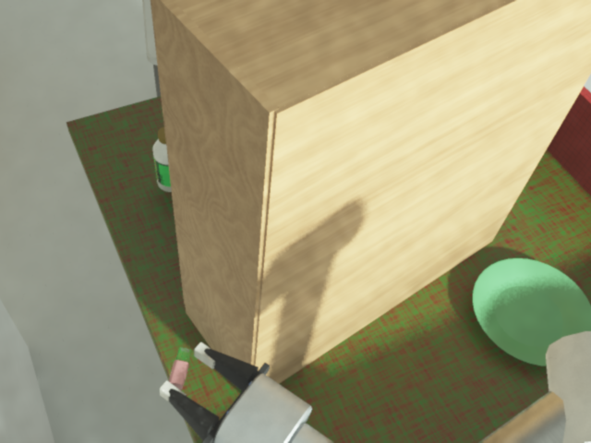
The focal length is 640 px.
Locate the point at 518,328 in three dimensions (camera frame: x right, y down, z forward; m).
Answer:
(0.359, 0.172, 1.058)

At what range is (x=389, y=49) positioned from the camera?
531 millimetres

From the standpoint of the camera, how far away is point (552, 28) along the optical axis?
2.221 ft

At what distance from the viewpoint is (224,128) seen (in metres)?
0.558

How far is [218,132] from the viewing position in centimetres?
57.4

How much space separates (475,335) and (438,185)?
1.180ft

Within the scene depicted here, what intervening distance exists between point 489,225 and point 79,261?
1.359 metres

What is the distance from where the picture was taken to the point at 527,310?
1.079 metres

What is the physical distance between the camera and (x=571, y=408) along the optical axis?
1.626 feet

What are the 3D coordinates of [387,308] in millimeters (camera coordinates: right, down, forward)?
(148, 141, 1048)

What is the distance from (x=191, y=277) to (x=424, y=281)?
0.400 m

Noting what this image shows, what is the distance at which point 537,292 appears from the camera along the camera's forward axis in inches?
43.38

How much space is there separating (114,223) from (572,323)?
0.783 metres

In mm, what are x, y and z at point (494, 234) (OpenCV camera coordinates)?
(346, 23, 1140)

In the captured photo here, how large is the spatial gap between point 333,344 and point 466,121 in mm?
439

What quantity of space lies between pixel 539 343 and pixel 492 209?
229mm

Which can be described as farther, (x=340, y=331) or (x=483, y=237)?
(x=483, y=237)

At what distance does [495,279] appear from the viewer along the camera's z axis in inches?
43.22

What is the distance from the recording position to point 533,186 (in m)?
1.247
